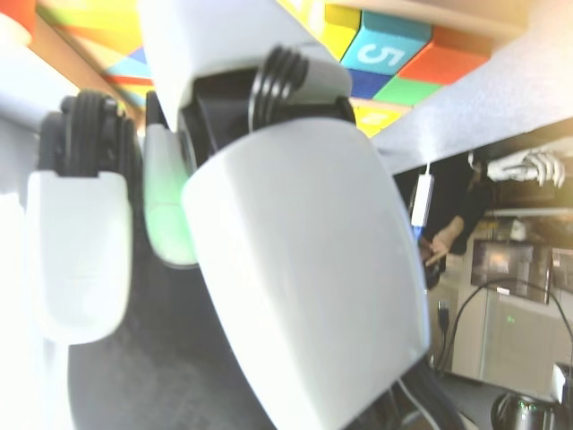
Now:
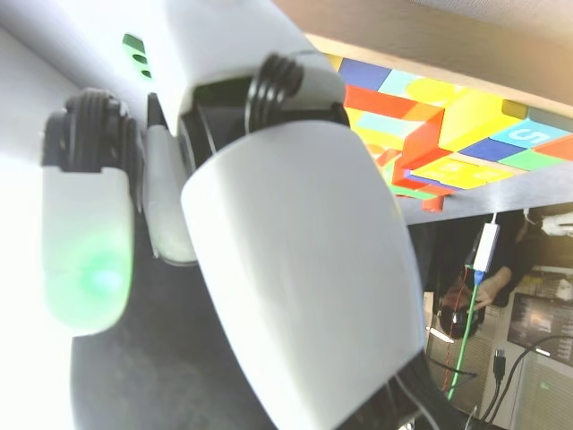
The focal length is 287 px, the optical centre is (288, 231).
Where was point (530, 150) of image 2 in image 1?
[397, 77]
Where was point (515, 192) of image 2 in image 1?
[435, 137]
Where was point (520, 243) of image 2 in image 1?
[471, 191]
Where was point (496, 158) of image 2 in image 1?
[368, 93]
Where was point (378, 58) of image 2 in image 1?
out of view
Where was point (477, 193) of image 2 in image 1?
[399, 143]
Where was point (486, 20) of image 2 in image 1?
out of view
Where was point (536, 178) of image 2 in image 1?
[449, 119]
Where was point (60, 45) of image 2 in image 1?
out of view
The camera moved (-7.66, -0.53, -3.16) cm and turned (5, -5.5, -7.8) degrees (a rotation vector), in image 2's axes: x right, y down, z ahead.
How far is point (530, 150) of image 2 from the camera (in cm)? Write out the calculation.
Match in image 1: (397, 77)
Lens distortion: too large to triangulate
Depth by eye: about 17.4 cm
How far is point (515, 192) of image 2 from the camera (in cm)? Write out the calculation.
Match in image 1: (435, 137)
Lens distortion: too large to triangulate
Depth by eye: about 36.3 cm
